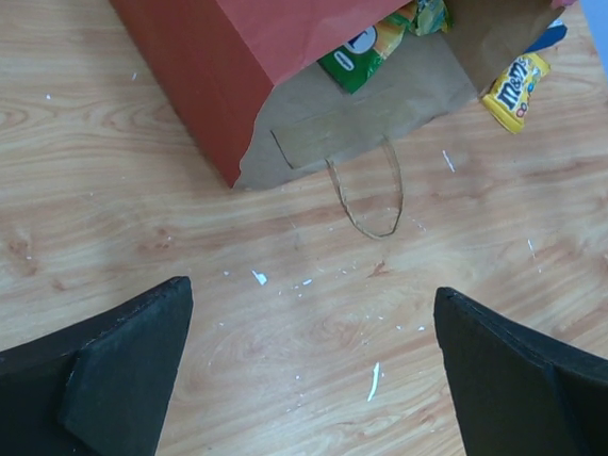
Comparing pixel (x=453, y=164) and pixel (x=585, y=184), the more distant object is pixel (x=585, y=184).
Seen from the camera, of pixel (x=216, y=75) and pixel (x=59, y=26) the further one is pixel (x=59, y=26).
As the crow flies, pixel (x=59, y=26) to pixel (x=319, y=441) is 39 centimeters.
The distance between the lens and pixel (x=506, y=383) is 9 centimeters.
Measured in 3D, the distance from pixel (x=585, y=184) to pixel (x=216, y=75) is 53 centimeters.
